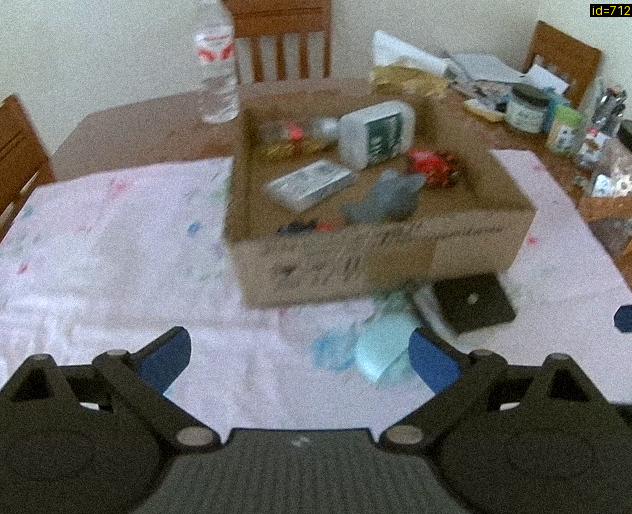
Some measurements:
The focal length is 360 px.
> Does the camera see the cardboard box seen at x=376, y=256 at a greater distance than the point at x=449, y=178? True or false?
false
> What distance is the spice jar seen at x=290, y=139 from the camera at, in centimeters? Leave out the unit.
38.7
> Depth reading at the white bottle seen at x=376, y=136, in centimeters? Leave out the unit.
36.9
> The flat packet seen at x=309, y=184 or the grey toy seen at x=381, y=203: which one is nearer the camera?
grey toy
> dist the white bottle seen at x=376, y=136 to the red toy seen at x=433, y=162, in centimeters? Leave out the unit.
6.9
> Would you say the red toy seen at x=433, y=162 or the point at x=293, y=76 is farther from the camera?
point at x=293, y=76
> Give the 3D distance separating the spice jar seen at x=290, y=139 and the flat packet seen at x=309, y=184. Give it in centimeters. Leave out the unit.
7.4
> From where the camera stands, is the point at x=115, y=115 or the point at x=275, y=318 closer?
point at x=275, y=318
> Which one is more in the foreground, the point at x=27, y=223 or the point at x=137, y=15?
point at x=27, y=223
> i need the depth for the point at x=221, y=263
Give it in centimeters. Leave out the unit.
32.3
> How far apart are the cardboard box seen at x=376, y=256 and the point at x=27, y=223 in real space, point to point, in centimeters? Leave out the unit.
44.9
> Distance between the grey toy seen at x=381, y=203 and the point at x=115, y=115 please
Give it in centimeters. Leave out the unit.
58.7
